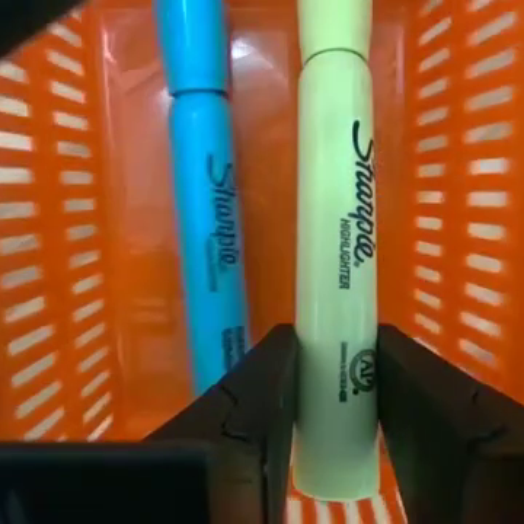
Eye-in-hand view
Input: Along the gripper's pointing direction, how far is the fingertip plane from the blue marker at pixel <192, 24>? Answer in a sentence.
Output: The axial distance from the jaws to the blue marker at pixel <192, 24> is 3.1 centimetres.
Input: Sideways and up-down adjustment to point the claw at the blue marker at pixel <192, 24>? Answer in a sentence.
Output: Lining up the fingers on the blue marker at pixel <192, 24> means moving them 3.5 centimetres to the left and 7.2 centimetres up.
